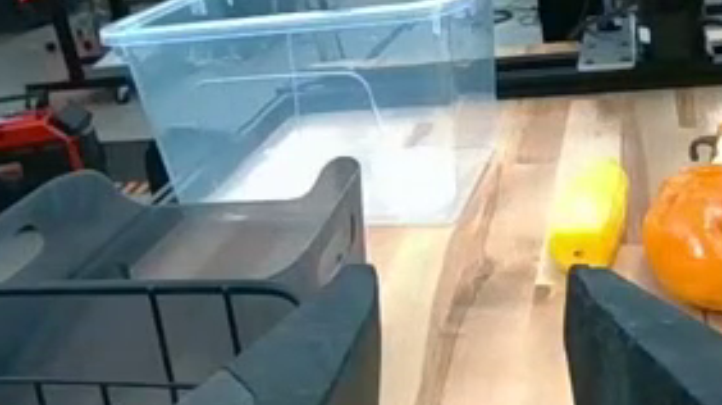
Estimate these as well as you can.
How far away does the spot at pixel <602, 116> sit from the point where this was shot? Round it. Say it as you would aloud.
Sixty-seven centimetres.
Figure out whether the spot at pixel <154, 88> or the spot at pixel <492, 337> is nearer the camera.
The spot at pixel <492, 337>.
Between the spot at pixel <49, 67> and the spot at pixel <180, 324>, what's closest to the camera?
The spot at pixel <180, 324>.
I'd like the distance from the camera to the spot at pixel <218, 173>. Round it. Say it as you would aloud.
Fifty-nine centimetres.
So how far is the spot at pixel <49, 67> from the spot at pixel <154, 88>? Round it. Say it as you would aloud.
Four hundred twenty centimetres.
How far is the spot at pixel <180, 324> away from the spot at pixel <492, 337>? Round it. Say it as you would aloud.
Sixteen centimetres.
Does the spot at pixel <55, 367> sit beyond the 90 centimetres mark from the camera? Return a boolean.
False
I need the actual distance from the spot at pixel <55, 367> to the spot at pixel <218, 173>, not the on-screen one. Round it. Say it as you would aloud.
Twenty-two centimetres.
